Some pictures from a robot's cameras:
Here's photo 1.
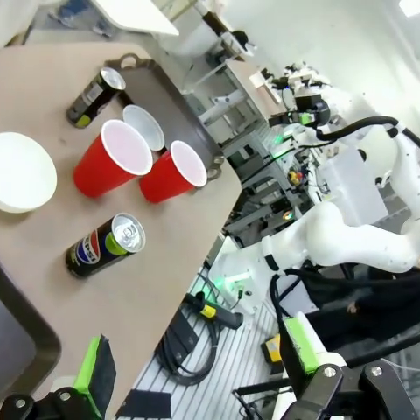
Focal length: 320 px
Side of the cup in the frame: left.
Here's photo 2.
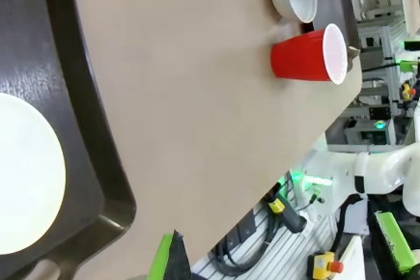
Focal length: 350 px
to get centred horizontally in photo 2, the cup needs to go left.
